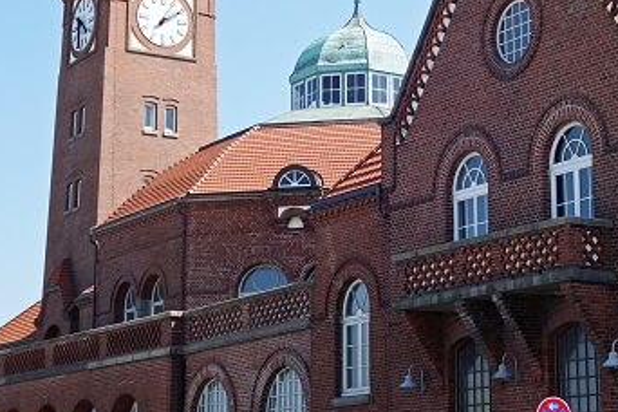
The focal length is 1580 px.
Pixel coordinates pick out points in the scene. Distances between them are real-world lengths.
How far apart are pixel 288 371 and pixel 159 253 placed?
11.8 meters

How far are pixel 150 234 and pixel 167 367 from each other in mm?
8432

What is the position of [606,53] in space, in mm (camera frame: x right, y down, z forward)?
(5116, -2627, 26843)

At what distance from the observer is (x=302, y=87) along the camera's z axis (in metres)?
56.8

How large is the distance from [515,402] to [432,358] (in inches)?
99.5

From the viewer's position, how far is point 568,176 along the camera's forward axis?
27738 mm

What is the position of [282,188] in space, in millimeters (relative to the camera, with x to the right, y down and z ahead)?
(-753, -499, 45742)

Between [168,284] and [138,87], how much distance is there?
10611 millimetres

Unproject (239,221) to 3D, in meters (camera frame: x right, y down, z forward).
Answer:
(-2.01, 0.44, 45.92)

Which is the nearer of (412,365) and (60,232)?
(412,365)

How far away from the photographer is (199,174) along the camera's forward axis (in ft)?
157

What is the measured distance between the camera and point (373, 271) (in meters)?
33.1

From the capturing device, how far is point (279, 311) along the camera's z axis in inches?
1451

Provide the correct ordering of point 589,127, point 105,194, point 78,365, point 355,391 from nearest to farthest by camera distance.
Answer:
1. point 589,127
2. point 355,391
3. point 78,365
4. point 105,194

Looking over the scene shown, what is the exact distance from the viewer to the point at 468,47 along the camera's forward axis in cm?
3052

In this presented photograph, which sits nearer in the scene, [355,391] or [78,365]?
[355,391]

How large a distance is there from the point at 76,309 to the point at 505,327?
2726 centimetres

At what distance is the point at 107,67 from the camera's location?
54.3m

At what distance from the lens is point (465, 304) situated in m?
27.9

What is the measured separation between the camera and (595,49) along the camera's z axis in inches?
1067

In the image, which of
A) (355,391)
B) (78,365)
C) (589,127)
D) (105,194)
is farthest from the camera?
(105,194)

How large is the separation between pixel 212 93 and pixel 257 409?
21.9m

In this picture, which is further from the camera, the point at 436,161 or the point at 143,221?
the point at 143,221
